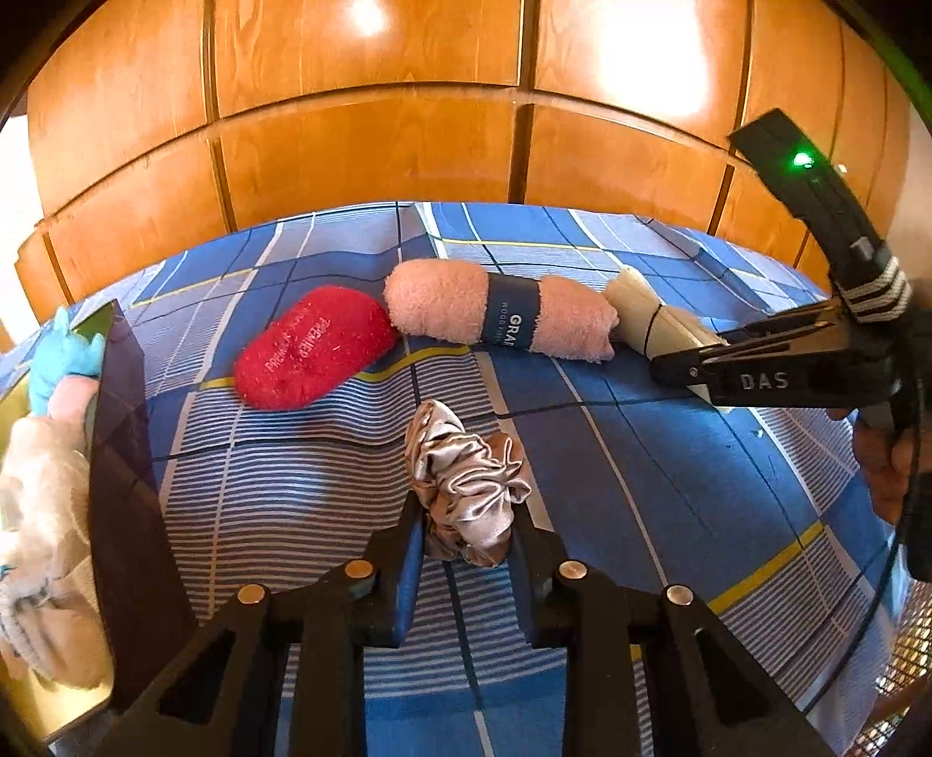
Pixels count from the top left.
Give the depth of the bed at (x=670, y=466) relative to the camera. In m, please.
0.145 m
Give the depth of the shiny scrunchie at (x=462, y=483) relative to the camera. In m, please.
0.097 m
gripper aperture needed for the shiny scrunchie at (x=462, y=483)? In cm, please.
3.3 cm
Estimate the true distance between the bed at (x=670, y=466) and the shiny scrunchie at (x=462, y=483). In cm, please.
10.8 cm
